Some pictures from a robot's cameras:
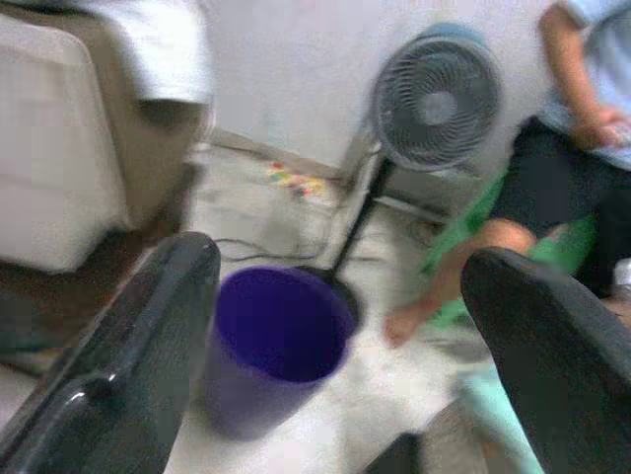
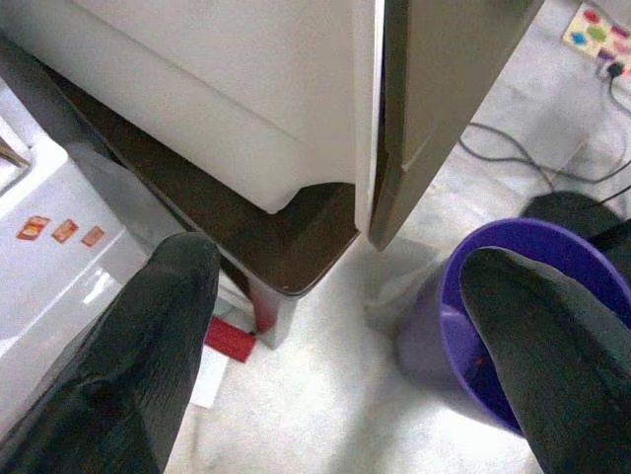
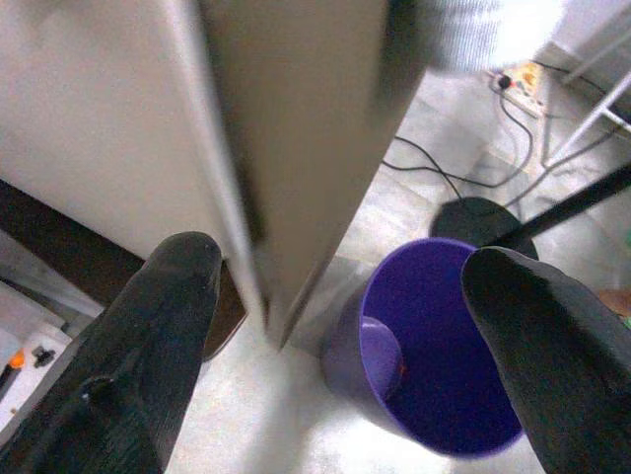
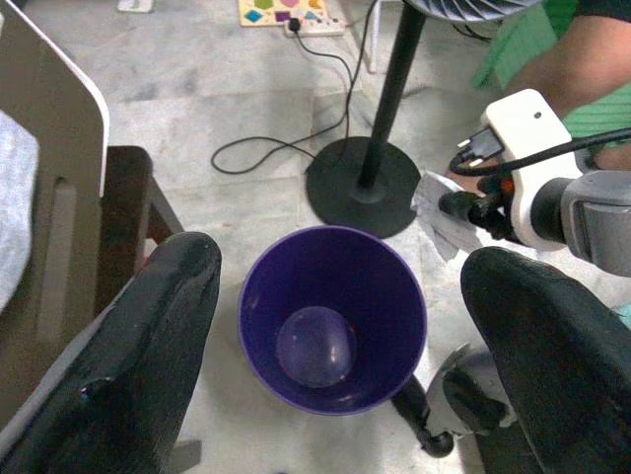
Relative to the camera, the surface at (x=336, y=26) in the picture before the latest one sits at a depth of 7 centimeters.
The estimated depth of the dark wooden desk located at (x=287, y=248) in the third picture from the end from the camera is 35 centimeters.
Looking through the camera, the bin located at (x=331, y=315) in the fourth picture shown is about 88 centimeters away.
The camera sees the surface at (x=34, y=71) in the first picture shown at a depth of 32 centimeters.
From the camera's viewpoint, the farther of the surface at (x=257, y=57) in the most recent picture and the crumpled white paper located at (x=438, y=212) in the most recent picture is the surface at (x=257, y=57) in the most recent picture.
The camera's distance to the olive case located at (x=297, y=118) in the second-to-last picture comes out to 7 centimeters.
